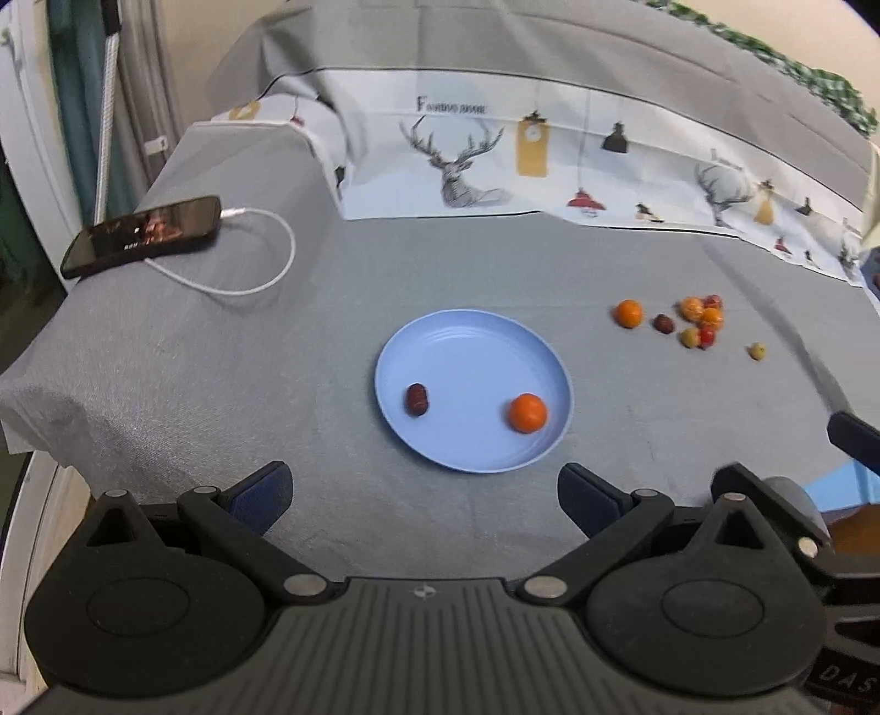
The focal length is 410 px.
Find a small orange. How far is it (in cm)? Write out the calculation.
Pixel: (527, 413)
Endpoints: (507, 413), (547, 413)
Apparent size = 547 − 507 = 40 px
Real size ≈ 3.8 cm
Distance = focal length × real size ÷ apparent size = 410 × 3.8 ÷ 40 = 39.0 cm
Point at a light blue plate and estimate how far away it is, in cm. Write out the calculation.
Pixel: (472, 341)
Endpoints: (375, 392), (571, 392)
Apparent size = 571 − 375 = 196 px
Real size ≈ 19.5 cm
Distance = focal length × real size ÷ apparent size = 410 × 19.5 ÷ 196 = 40.8 cm
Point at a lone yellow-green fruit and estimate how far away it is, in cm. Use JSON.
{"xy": [757, 350], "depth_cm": 46.7}
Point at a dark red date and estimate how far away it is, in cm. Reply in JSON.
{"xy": [417, 400], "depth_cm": 37.9}
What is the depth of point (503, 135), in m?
0.646
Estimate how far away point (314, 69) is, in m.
0.538
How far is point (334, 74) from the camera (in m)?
0.543
